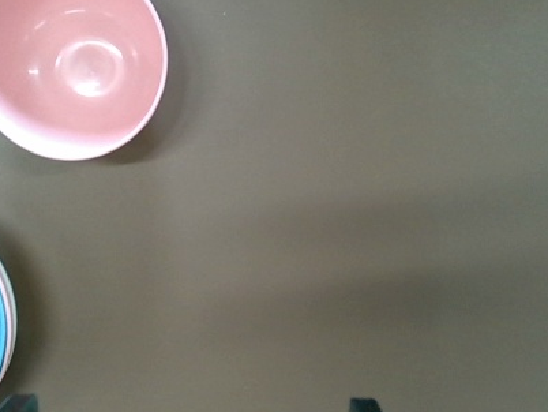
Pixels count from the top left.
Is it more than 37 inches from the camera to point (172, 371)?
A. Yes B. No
B
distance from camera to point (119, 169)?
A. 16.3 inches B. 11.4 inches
A
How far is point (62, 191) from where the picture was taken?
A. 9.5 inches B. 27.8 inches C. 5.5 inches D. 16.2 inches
D
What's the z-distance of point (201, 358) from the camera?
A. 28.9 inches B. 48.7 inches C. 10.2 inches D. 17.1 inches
D
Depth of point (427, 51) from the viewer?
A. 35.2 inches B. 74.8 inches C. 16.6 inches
C
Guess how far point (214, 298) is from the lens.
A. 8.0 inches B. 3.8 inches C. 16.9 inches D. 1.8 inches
C
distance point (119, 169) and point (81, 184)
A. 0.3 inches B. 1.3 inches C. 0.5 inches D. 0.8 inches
B
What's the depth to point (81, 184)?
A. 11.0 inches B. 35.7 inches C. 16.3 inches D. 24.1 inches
C
